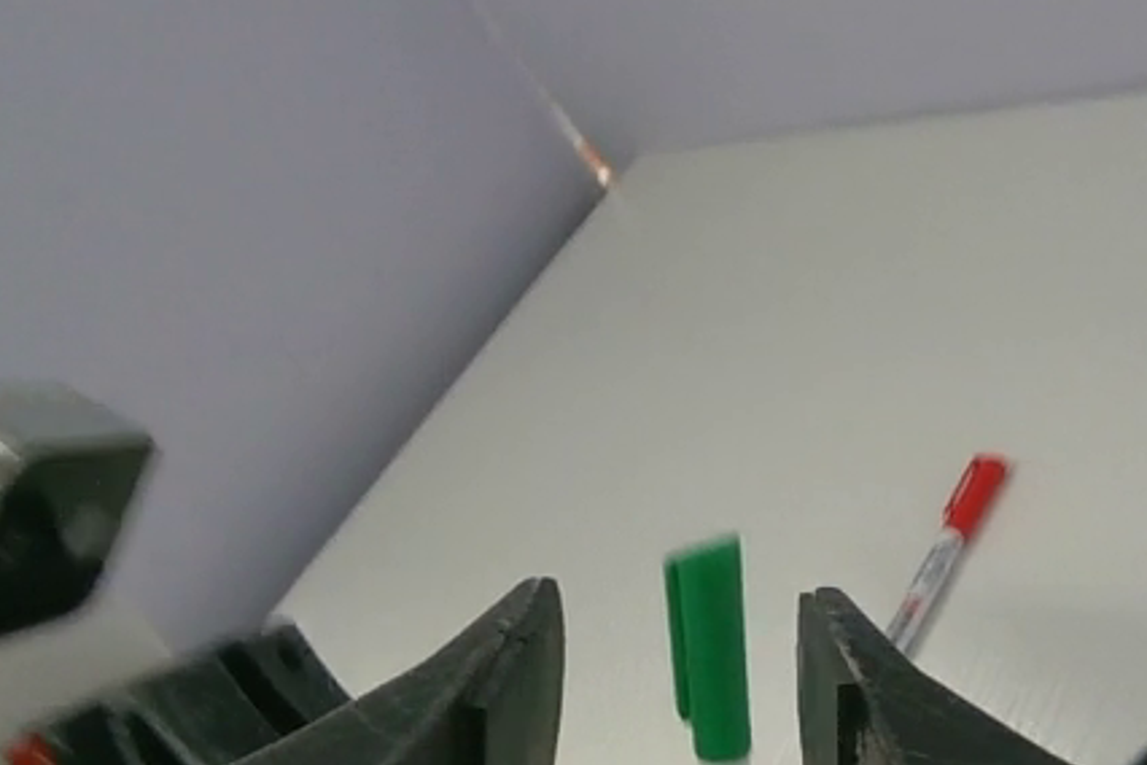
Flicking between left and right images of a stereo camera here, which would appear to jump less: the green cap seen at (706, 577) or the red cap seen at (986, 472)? the red cap
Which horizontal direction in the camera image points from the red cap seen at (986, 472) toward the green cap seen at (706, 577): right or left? left
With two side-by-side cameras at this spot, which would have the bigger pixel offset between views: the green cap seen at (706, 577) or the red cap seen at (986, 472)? the green cap
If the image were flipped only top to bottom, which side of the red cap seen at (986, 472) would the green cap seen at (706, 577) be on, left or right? left
